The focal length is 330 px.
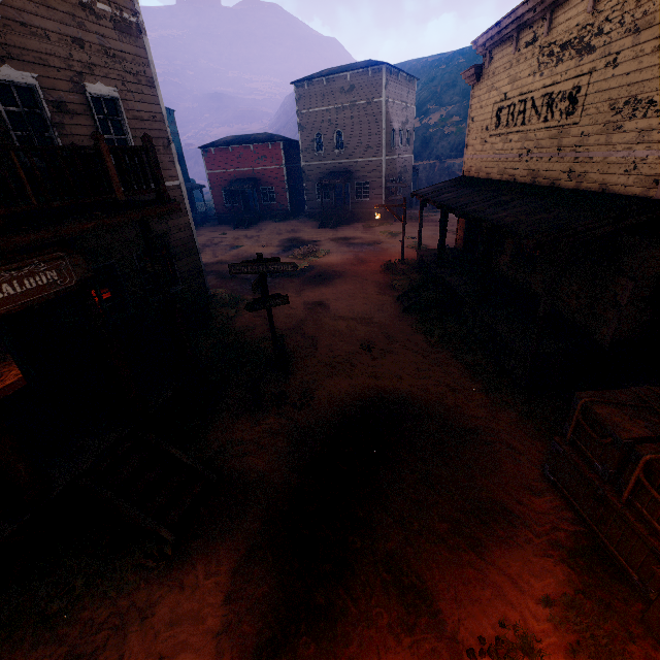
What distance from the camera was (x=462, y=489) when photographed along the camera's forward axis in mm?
5887

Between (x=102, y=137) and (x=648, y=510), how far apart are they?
9441 mm

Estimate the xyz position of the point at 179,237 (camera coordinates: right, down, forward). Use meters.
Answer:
(-5.00, -3.07, 10.99)

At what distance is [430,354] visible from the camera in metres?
9.84

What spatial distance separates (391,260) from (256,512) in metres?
15.6

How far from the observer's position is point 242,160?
3141 centimetres

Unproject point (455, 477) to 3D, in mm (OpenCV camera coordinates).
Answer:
(2318, 2738, 6105)

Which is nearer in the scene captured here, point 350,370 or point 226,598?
point 226,598

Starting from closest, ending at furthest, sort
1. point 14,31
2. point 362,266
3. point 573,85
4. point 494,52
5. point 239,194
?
point 14,31
point 573,85
point 494,52
point 362,266
point 239,194

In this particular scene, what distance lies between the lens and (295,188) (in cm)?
3472

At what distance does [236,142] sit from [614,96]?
30.6 meters

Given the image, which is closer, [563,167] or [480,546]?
[480,546]

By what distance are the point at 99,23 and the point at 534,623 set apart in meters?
14.3

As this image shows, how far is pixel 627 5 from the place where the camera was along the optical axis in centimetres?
663

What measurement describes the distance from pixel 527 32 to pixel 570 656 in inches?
563

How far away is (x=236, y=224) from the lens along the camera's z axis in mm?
31422

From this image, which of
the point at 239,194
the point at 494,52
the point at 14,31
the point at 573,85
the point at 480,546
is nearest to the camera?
the point at 480,546

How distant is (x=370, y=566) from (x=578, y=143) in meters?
10.3

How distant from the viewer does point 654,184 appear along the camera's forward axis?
6.32m

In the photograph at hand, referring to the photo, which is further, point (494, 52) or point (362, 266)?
point (362, 266)

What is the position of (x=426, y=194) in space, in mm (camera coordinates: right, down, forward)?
(4027, -5663, 13781)

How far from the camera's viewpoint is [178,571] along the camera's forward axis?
16.4 ft

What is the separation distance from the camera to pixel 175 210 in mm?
6598
